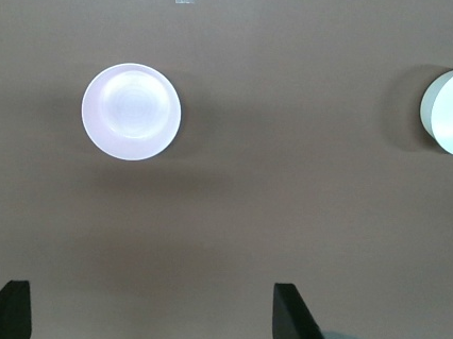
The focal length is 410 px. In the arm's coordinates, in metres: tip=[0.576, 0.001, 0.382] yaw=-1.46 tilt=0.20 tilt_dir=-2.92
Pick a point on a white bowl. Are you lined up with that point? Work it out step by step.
White bowl: pixel (130, 101)
Where the gripper would land: (165, 100)
Error right in the picture ≈ -0.045 m
Error up in the picture ≈ -0.001 m
Picture right, in the arm's axes = (cos(yaw), sin(yaw)) = (cos(-1.46), sin(-1.46)) = (0.111, -0.994)
Picture up, in the arm's axes = (-sin(yaw), cos(yaw)) = (0.994, 0.111)
Move = error right × picture right + error up × picture up = -0.045 × (0.111, -0.994) + (-0.001) × (0.994, 0.111) = (-0.006, 0.045) m
Target = tip + move = (0.576, 0.001) + (-0.006, 0.045) = (0.570, 0.046) m
Length of the move = √((-0.006)² + 0.045²) = 0.045 m
Lined up (within 0.02 m)? 0.045 ≥ 0.02, so no
